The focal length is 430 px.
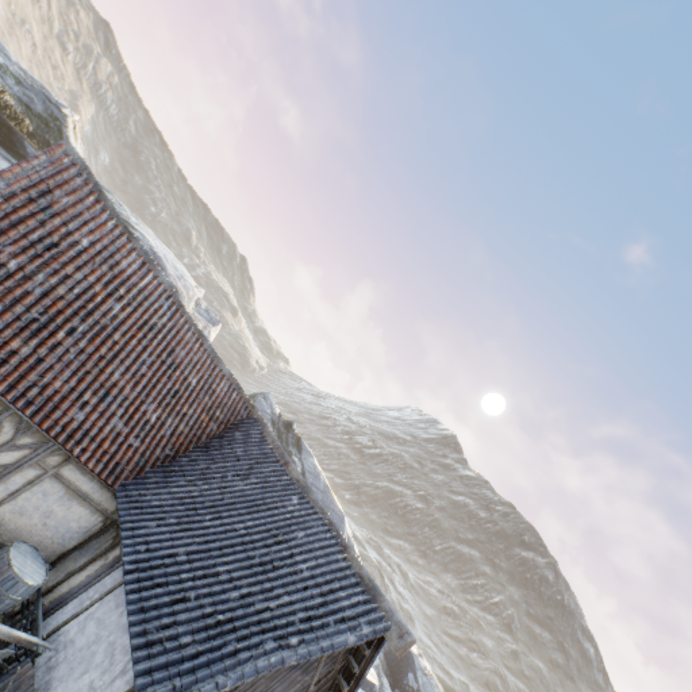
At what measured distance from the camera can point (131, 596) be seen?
6366 mm

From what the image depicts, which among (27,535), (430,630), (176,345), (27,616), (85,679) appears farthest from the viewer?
(430,630)

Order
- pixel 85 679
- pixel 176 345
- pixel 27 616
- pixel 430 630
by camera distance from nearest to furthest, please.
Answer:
pixel 85 679, pixel 27 616, pixel 176 345, pixel 430 630

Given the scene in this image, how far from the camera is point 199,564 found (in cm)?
725

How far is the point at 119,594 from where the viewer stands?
7.59 meters

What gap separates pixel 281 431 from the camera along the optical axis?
95.5 feet

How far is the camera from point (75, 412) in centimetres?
797

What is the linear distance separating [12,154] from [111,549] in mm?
22797

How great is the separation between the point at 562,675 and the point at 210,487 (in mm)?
94772

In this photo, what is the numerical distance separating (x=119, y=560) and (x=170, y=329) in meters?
5.05

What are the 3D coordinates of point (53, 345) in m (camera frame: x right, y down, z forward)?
(-5.27, 0.01, 7.79)

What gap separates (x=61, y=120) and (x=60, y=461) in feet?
80.0

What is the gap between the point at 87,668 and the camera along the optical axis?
6.70 m

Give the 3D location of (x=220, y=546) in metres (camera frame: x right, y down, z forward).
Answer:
(-2.30, 3.70, 7.76)

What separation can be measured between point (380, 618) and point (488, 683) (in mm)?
62990

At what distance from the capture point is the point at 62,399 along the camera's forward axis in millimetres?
7789

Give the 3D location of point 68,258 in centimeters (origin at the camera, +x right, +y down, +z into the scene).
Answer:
(-528, -163, 831)

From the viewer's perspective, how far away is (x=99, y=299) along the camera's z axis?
344 inches

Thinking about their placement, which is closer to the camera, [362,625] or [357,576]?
[362,625]

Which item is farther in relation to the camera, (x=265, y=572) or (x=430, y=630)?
(x=430, y=630)

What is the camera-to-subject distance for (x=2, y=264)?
7228 mm

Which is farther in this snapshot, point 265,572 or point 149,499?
point 149,499

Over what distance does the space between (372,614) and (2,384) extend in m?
7.17
